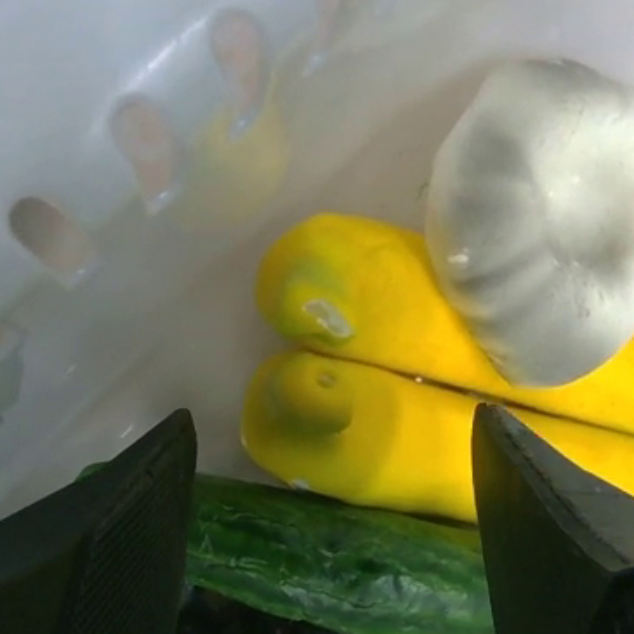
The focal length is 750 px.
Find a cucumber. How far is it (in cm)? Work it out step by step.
Pixel: (370, 574)
Edges: (331, 629), (358, 507)
Size in pixels = sqrt((358 - 331)**2 + (629 - 507)**2) = 125 px
Physical size ~ 2.7 cm
Distance = focal length * physical size / size in pixels = 750 * 2.7 / 125 = 16.2 cm
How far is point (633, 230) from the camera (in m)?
0.187
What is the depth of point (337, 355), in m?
0.173
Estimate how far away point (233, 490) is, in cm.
17.0
